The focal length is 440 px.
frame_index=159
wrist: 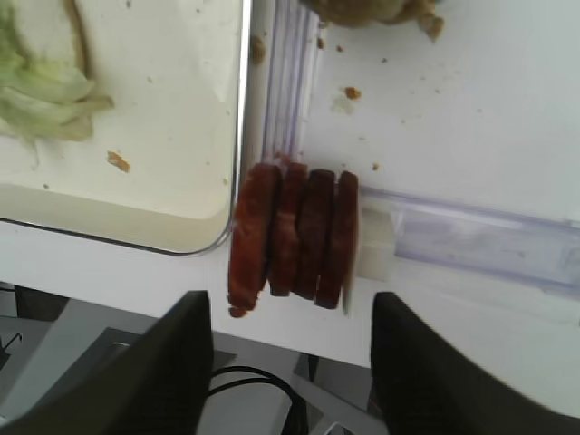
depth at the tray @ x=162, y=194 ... 0.239 m.
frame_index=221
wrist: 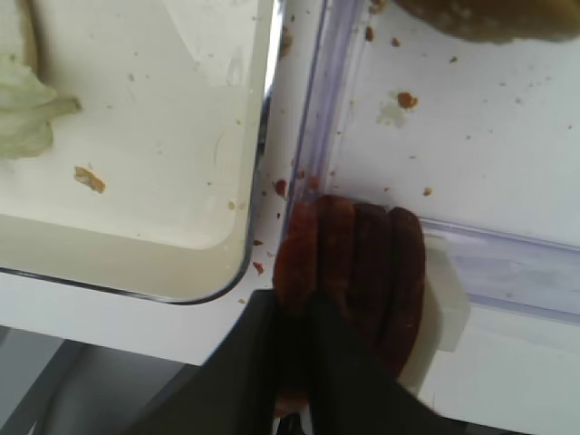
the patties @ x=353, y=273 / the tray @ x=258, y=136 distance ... 0.053 m.
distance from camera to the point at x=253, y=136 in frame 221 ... 0.166 m.
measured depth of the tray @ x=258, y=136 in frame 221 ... 0.143 m.
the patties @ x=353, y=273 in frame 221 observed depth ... 0.129 m.
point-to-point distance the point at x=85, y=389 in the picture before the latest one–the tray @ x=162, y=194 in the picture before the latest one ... 0.173 m.
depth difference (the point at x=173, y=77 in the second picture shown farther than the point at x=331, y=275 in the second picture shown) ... 0.032 m.
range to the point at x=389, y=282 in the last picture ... 0.129 m.
